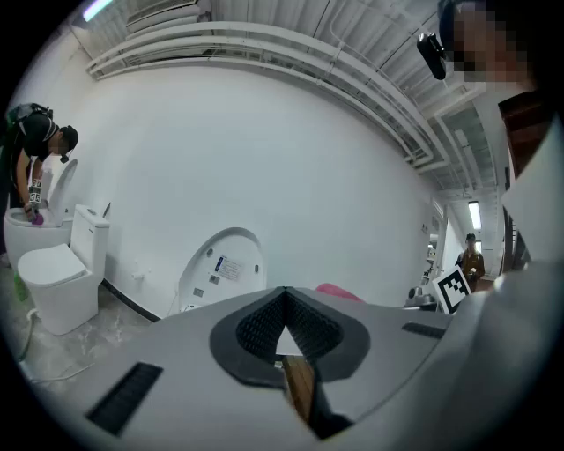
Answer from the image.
Give me the depth of point <355, 162>. Measure in cm. A rough figure will do.
Answer: 108
What's the camera-distance offset of point <353, 127> beyond point <315, 245>, in cm? A rough figure will do.
Answer: 18
how far away is point <373, 234> from the camera in this shot
Measure in cm. A rough figure will do.
Answer: 106
How far would I have to move to get from point <373, 234> to point <355, 162> in a straight line, in cm? A rough figure will do.
Answer: 68
Tell me the distance from the viewpoint to point <269, 102>. Measure in cm. A rough figure will do.
Answer: 94
In this image, is point <305, 166> over 200 cm away from the camera? True or false?
Answer: False
How far off is point <253, 229> from whoever took this picture, in cm? A rough figure will do.
Answer: 86
